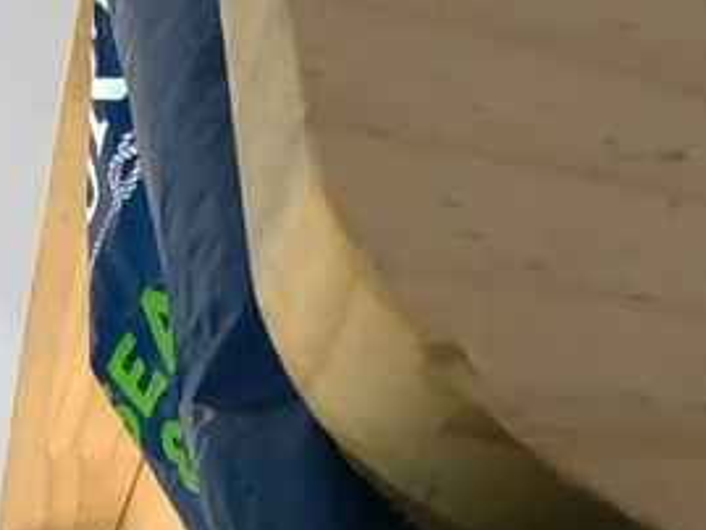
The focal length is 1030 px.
| point (586, 266) depth (from camera) (cm) | 6.9 |
| depth to point (581, 481) (cm) | 5.8 |
| measured distance point (591, 326) to point (98, 305) (cm) | 13.1 |
